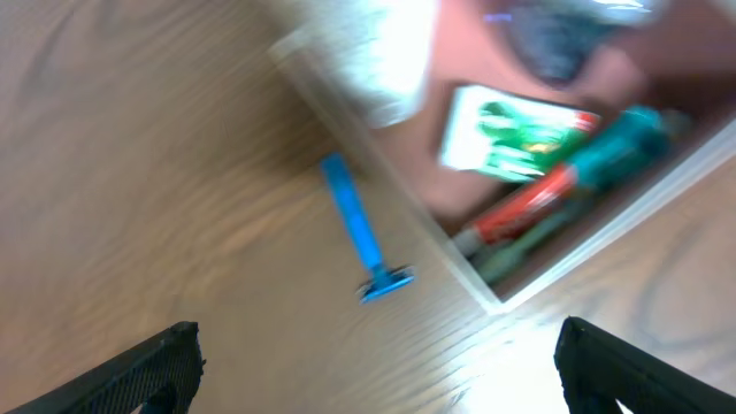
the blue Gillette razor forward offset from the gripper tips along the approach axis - 16.0 cm.
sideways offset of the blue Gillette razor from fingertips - Right by 1.5 cm.
